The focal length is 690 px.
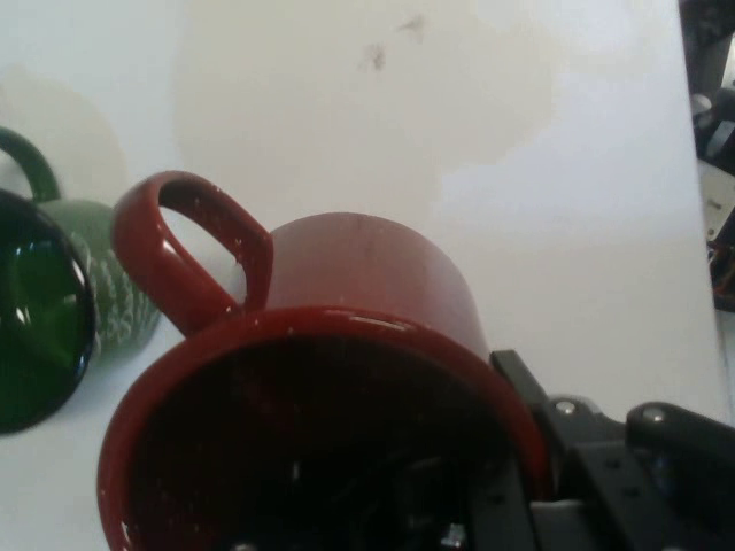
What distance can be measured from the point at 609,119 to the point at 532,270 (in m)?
0.071

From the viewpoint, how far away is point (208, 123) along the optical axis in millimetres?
311

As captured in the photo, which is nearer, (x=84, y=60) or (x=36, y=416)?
(x=36, y=416)

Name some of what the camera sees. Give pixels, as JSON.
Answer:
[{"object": "red mug", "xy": [345, 380]}]

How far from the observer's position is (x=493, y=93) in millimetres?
298

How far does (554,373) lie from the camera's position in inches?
12.23

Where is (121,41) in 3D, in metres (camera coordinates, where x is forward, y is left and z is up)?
(0.310, 0.109, 0.103)

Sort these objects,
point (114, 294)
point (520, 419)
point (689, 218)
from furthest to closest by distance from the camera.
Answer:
point (689, 218), point (114, 294), point (520, 419)

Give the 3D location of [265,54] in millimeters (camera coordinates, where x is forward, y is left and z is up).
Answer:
(305, 45, 97)

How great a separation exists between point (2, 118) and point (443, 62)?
20.1 cm

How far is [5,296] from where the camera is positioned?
1.048 ft

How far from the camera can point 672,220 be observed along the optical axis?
29.8 centimetres

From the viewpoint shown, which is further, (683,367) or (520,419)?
(683,367)

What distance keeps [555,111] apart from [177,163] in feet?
0.549

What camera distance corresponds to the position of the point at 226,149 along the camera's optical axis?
1.021 ft

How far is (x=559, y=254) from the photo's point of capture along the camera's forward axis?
0.304m

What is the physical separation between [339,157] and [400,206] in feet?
0.113

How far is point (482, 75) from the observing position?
0.298 meters
